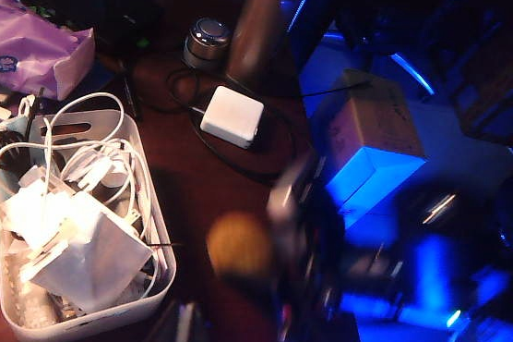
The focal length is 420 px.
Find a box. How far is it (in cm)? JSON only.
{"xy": [370, 144], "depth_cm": 65.6}
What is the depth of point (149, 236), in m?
0.447
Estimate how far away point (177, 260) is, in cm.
49.7
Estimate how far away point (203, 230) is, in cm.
52.9
